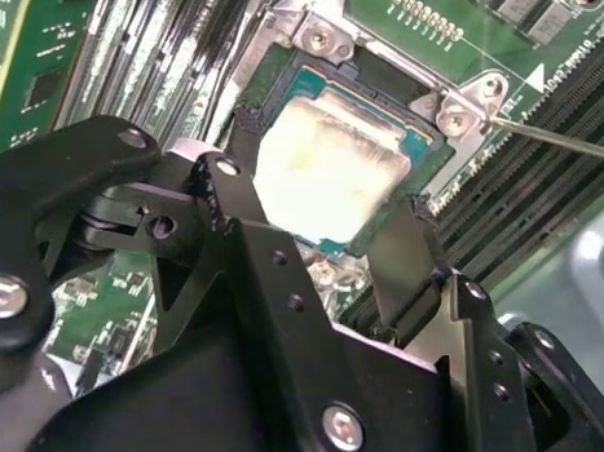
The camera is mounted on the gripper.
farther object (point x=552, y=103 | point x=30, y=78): point x=552, y=103
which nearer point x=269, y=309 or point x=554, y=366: point x=269, y=309
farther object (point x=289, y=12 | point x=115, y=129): point x=289, y=12
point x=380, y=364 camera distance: 0.087 meters
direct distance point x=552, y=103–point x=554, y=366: 0.080 meters
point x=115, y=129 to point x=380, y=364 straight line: 0.068 meters
